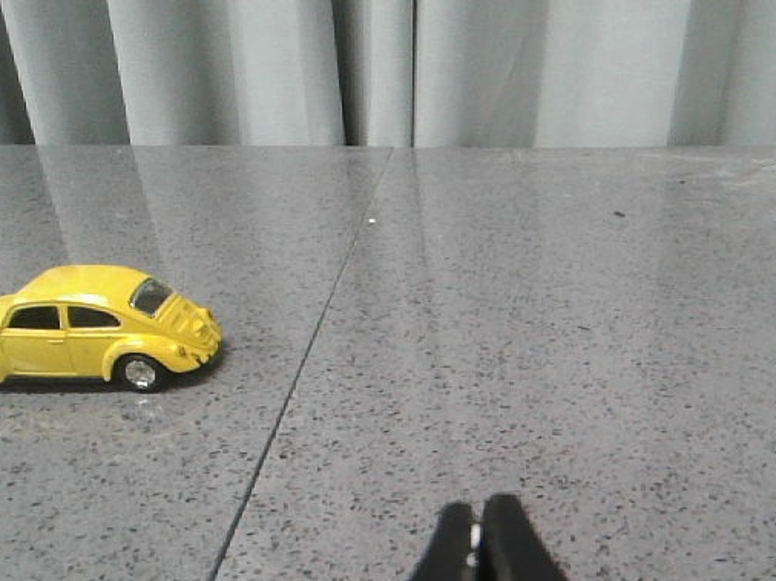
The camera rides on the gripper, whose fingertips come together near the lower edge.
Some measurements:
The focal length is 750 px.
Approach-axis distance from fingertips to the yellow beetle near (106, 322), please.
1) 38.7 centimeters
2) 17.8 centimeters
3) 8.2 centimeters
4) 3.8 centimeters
2
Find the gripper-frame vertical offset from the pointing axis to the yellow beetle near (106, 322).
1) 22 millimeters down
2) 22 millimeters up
1
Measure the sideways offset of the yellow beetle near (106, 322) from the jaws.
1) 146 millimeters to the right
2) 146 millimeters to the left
2
